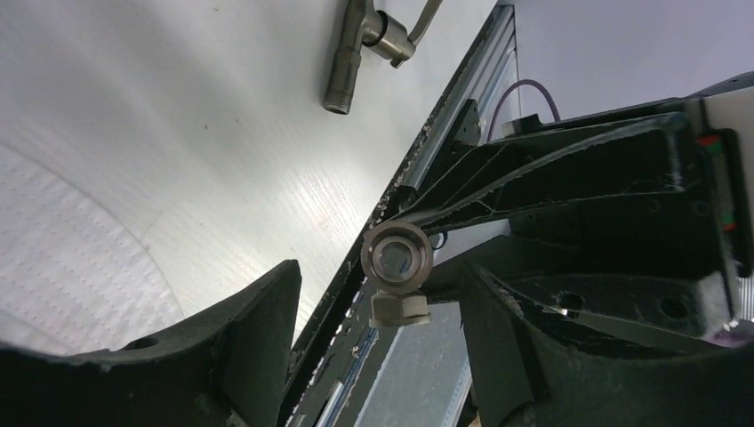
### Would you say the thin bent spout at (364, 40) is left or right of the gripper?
The answer is left.

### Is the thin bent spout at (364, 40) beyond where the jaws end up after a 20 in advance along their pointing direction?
no

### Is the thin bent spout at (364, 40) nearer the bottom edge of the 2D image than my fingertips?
No.

